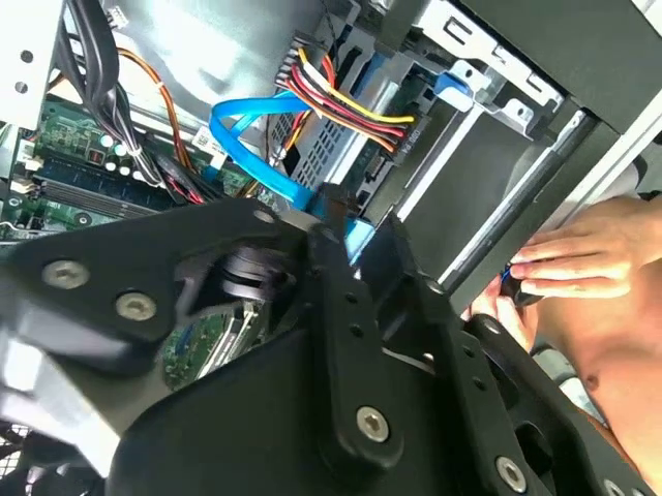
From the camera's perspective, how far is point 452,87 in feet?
0.541

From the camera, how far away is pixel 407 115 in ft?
0.573

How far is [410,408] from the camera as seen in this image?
0.256 feet

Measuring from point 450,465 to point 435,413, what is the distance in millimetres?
11

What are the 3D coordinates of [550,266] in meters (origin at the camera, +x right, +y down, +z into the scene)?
(0.235, 0.021, 0.433)

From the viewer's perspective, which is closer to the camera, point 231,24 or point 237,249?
point 237,249

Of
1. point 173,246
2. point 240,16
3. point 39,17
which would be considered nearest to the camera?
point 173,246

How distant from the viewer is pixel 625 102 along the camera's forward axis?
0.178m

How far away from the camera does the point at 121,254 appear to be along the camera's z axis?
7.5cm

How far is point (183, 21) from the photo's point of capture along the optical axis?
0.264 metres

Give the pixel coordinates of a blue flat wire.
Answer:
(245,158)

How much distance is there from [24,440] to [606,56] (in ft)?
1.389

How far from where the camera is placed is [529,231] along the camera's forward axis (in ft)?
0.691

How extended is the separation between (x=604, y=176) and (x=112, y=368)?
0.531m

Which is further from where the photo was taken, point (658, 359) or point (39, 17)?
point (658, 359)

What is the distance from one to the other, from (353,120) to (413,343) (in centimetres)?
10.3

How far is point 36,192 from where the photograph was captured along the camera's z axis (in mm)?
272

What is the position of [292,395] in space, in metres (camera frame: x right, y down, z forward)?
(-0.006, 0.025, 0.070)
